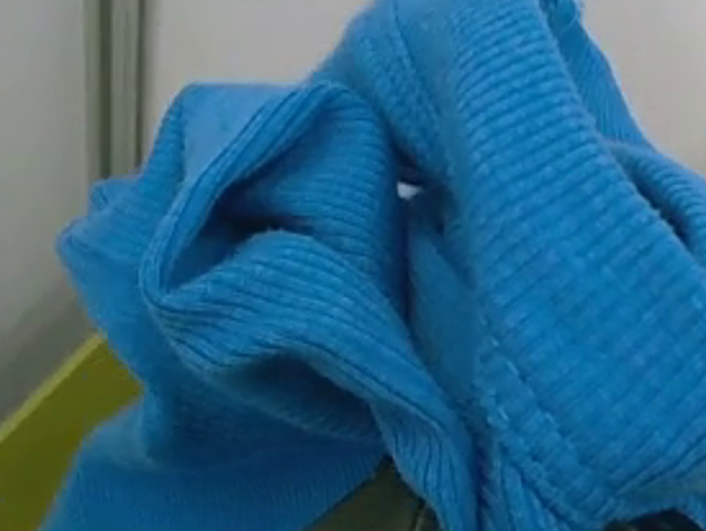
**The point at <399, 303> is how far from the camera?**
10.7 centimetres

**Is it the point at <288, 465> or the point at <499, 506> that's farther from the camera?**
The point at <288, 465>

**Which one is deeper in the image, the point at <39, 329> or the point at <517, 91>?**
The point at <39, 329>

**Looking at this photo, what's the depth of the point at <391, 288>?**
10.8 centimetres

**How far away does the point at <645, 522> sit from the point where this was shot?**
9.4 centimetres

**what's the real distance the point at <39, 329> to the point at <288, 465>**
60.6 centimetres

